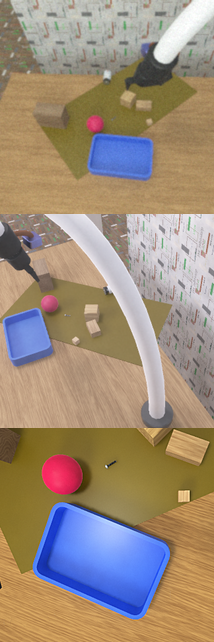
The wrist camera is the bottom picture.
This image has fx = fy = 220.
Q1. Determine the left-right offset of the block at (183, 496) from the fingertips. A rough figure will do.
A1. 9 centimeters to the right

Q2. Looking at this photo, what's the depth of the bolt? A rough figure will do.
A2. 40 centimeters

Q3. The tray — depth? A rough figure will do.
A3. 42 centimeters

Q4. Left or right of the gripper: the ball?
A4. left

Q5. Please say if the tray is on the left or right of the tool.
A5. left

